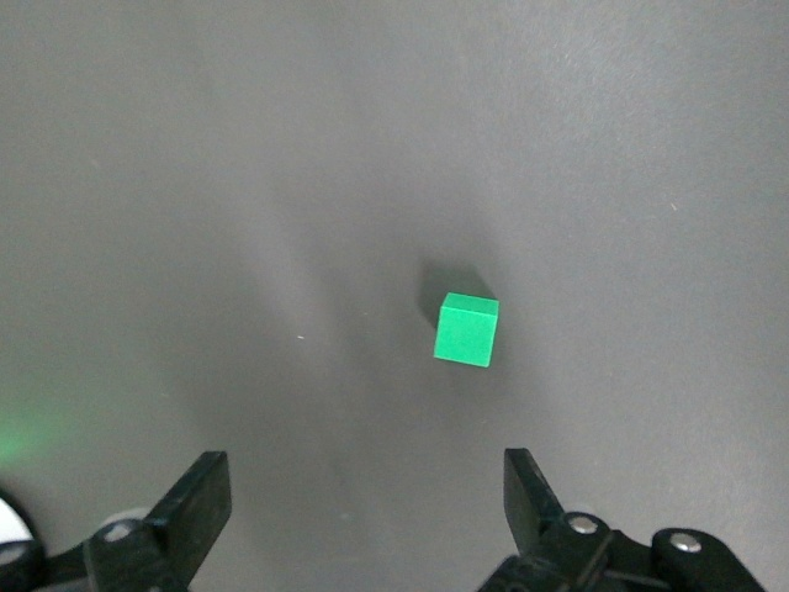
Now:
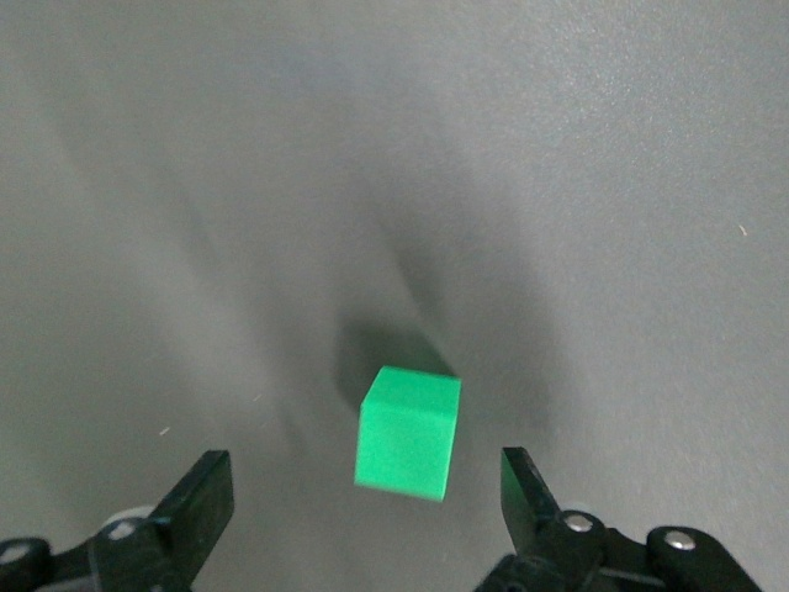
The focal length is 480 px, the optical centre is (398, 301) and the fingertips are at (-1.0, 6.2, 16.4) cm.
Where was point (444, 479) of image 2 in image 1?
[489, 352]
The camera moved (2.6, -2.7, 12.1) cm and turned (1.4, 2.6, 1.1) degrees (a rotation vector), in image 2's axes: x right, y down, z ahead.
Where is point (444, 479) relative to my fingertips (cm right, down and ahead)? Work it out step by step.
In image 1: (489, 352)
Lens distortion: small
With the camera's turn undone = (489, 352) rotated by (-1.4, -2.6, -1.1) degrees = (468, 362)
Shift in y = 362 − 479 = -117 px
Pixels from centre = 362 − 301 = 61 px
Depth = (focal length × move down − pixels from centre × move ahead) / shift = (480 × (-2.7) − 61 × 12.1) / (-117) = (-1296 − 738.1) / (-117) = -2034.1 / (-117) = 17.4 cm
Right of the camera = (x − centre x) × depth / focal length = (444 − 398) × 17.4 / 480 = 1.7 cm
Down from the camera = (y − centre y) × depth / focal length = (479 − 301) × 17.4 / 480 = 6.5 cm
Offset = (right, down, depth) − fingertips = (1.7, 6.5, 17.4) − (-1.0, 6.2, 16.4) = (2.7, 0.3, 1.0) cm
Between the fingers? maybe
